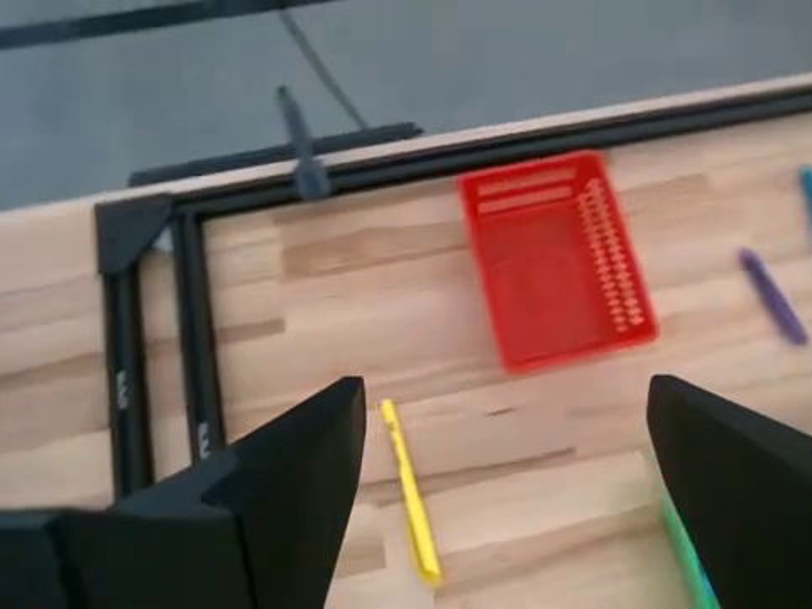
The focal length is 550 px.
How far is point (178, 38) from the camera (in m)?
1.471
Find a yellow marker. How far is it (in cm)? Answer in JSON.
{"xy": [411, 510], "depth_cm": 40.2}
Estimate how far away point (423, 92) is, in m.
1.470
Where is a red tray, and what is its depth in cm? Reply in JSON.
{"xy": [559, 259], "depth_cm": 45.8}
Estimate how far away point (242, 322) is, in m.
0.434
